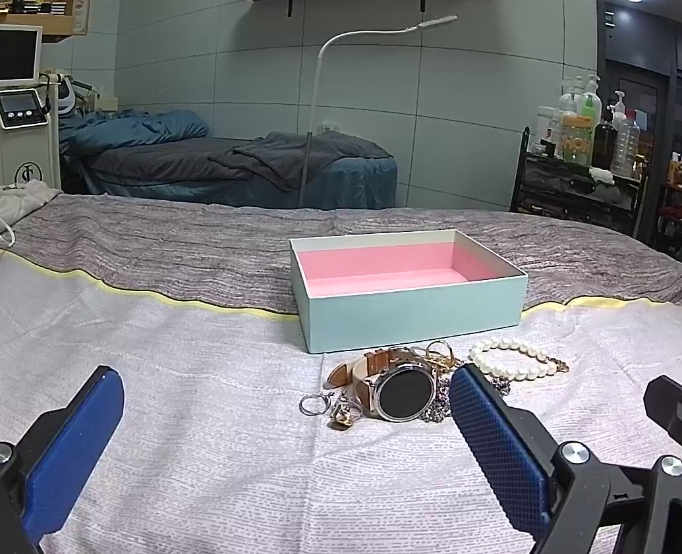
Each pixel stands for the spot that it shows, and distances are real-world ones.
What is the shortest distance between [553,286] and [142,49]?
288.1 cm

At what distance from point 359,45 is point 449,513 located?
5.918 feet

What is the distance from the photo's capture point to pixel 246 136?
6.617ft

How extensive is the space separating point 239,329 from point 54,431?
27.3 cm

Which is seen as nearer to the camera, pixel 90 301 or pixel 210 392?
pixel 210 392

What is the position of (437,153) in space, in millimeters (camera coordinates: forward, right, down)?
(1583, 406, -499)

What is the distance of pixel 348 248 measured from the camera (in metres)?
0.44

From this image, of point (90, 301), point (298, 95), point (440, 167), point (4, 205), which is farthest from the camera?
point (298, 95)

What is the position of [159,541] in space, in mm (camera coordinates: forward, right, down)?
(145, -78, 125)

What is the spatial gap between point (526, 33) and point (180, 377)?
5.346 feet

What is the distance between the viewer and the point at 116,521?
0.15 m

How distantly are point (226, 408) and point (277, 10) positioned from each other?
2046mm

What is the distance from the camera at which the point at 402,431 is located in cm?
23.1

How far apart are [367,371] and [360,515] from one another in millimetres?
100

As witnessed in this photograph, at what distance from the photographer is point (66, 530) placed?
0.13 metres

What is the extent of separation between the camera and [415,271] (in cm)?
47.1

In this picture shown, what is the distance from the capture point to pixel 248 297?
400mm

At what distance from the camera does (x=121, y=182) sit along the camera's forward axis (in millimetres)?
1466

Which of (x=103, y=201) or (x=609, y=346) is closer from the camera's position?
(x=609, y=346)

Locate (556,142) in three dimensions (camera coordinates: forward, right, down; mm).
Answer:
(936, 590, -343)

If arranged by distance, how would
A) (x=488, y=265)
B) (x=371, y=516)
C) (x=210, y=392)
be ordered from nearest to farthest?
(x=371, y=516) < (x=210, y=392) < (x=488, y=265)

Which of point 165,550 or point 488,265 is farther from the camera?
point 488,265

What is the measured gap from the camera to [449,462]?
0.678 feet
